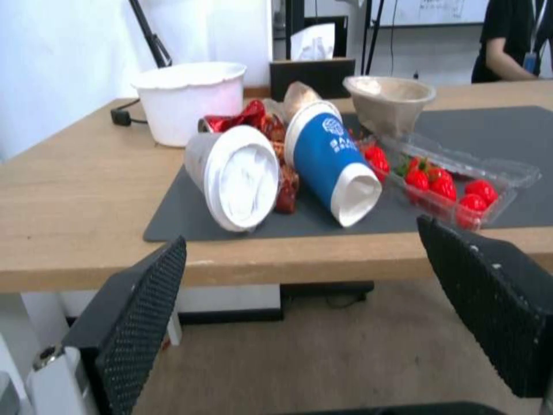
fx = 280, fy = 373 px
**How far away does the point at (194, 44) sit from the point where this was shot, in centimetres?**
approx. 78.8 centimetres

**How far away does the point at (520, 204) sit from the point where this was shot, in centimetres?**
approx. 32.8 centimetres

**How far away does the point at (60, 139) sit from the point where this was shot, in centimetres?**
approx. 57.1 centimetres

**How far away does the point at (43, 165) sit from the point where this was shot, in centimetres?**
approx. 47.4 centimetres

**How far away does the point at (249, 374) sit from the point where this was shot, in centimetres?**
approx. 101.0 centimetres

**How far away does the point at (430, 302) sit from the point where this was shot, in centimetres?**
approx. 124.4 centimetres

